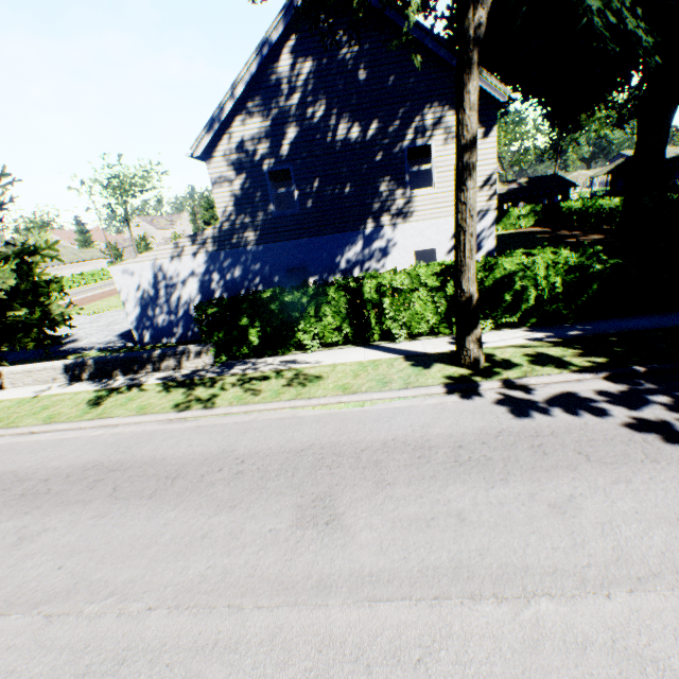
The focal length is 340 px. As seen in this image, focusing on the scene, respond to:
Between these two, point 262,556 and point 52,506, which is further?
point 52,506

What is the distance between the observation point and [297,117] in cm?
1166

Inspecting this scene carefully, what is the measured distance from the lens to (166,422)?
8258mm

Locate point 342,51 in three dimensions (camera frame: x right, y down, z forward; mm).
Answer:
(86, -9293, 10953)

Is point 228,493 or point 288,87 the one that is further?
point 288,87

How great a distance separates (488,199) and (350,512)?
11678mm

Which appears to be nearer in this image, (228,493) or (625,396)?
(228,493)

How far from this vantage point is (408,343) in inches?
416

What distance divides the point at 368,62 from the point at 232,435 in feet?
39.7

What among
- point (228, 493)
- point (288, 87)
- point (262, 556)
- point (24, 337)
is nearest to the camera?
point (262, 556)

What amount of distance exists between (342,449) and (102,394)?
8168mm

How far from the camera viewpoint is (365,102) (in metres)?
11.4

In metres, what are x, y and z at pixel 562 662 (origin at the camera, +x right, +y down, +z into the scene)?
(2.01, 2.91, 3.06)

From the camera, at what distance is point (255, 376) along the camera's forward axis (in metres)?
9.85

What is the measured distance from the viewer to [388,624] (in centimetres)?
354

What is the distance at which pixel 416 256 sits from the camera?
22672 mm

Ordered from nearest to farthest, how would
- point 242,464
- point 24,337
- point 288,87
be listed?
point 242,464
point 288,87
point 24,337

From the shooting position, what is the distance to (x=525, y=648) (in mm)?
3191

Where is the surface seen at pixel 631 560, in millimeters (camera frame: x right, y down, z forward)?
(3259, 2466, 3785)

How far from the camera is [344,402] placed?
7918mm

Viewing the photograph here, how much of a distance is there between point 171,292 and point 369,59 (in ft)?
36.4

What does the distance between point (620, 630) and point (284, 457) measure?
486 centimetres

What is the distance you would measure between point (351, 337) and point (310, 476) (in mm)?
5792
